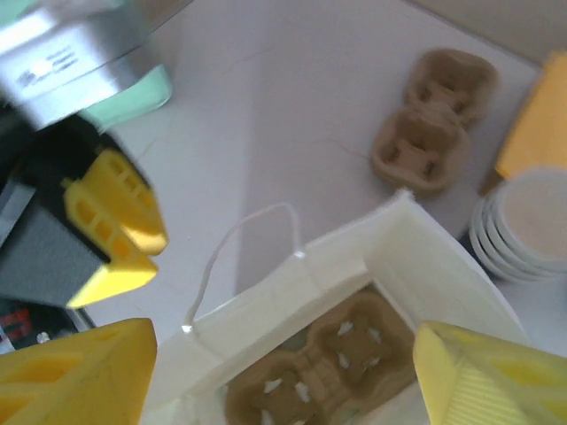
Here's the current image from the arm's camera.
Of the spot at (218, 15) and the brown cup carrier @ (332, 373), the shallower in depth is the brown cup carrier @ (332, 373).
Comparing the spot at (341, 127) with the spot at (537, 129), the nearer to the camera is the spot at (537, 129).
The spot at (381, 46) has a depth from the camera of 568 mm.
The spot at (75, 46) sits 113 mm from the camera.
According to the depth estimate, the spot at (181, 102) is 572 mm from the camera.
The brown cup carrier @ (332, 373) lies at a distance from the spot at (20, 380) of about 344 mm.
